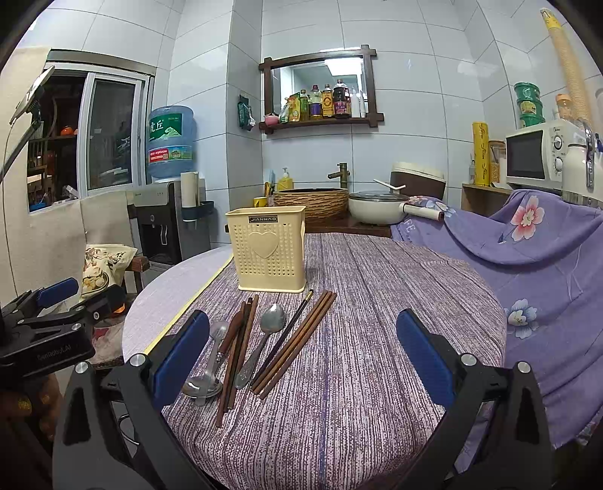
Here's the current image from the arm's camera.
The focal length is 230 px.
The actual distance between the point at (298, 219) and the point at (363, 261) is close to 25 centimetres.
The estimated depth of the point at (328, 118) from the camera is 121 centimetres.
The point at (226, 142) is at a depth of 109 centimetres.
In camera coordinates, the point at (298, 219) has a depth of 40 centimetres.
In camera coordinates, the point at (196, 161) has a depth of 117 centimetres.
